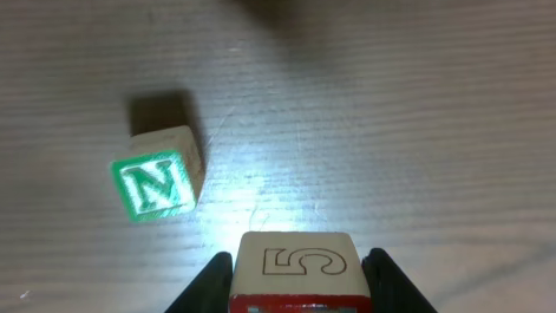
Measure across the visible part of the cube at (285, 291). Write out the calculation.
Physical size: about 2.8 cm
Opposite edges: (230, 291), (368, 291)
Size in the image = 368 - 230 = 138 px
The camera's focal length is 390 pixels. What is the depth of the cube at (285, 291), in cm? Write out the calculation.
Distance = focal length * physical size / size in the image = 390 * 2.8 / 138 = 7.9 cm
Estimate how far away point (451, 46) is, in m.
0.182
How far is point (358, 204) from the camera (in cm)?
20.7
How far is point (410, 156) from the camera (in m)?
0.200
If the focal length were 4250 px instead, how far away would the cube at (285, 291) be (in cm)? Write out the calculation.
Distance = focal length * physical size / size in the image = 4250 * 2.8 / 138 = 86.2 cm
